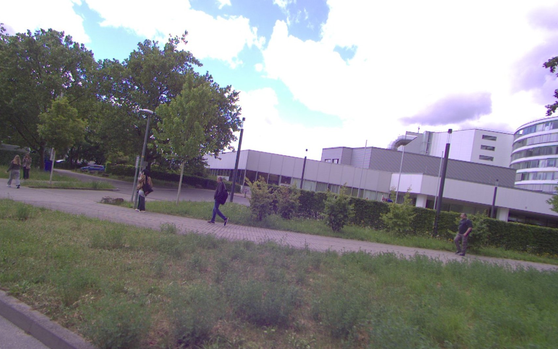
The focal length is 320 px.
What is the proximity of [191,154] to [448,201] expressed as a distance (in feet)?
128

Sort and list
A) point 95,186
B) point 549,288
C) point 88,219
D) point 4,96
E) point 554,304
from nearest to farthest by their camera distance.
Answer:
point 554,304, point 549,288, point 88,219, point 95,186, point 4,96

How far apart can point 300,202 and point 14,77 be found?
85.7 feet

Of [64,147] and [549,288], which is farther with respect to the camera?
[64,147]

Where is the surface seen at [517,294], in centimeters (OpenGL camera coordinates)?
(438, -213, -594)

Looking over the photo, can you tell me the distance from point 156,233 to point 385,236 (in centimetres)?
1026

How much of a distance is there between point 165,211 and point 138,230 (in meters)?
5.65

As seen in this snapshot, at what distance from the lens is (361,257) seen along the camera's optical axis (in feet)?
25.3

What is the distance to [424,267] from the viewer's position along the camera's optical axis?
7737 mm

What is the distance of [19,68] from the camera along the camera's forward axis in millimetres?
26453

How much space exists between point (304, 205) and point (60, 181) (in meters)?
15.0

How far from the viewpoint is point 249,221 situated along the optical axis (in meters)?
13.3

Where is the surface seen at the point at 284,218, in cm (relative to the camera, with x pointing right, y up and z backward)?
(27, -214, -1622)

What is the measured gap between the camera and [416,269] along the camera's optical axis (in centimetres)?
732

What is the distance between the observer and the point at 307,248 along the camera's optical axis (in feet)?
27.8

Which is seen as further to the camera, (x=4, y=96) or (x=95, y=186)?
(x=4, y=96)

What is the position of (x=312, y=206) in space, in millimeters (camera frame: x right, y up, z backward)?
(1843, -1693, -17894)

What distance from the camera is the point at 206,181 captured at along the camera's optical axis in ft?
126

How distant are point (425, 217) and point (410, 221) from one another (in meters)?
3.04

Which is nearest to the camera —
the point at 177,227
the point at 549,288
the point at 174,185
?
the point at 549,288

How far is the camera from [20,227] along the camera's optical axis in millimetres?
6471

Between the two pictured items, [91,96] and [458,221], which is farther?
[91,96]

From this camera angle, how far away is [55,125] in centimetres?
1920
